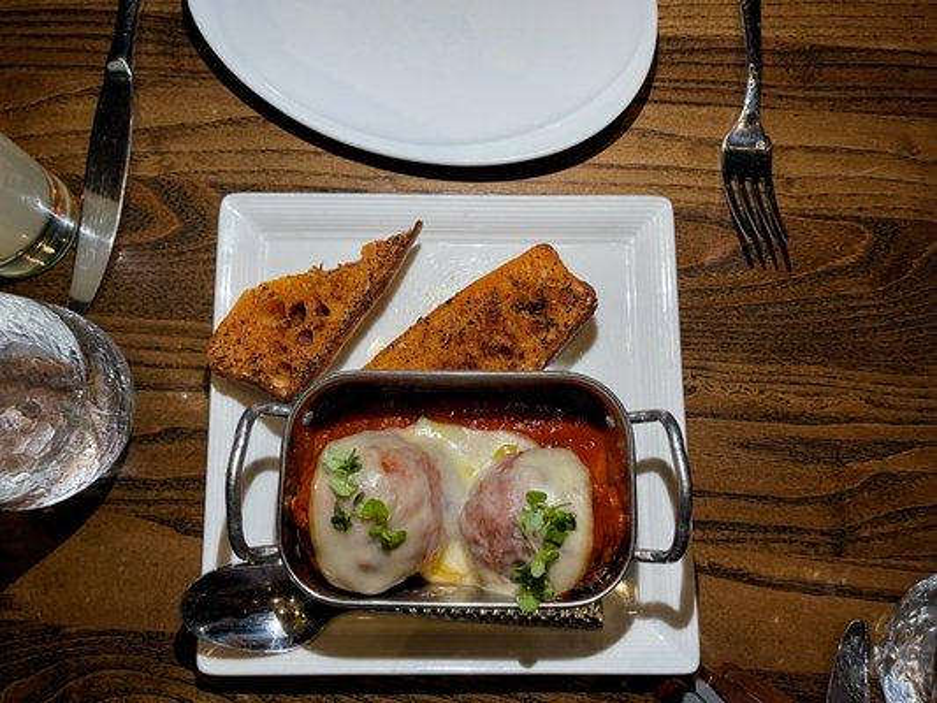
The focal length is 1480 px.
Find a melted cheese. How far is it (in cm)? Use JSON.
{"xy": [443, 507], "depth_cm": 67.1}
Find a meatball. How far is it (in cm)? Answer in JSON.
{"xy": [355, 529], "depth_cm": 64.3}
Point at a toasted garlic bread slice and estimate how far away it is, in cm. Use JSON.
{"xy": [498, 320], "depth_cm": 71.7}
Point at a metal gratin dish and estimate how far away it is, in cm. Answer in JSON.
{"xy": [450, 392], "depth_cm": 68.8}
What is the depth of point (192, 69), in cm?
77.1
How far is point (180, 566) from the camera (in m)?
0.721
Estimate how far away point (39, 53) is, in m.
0.771
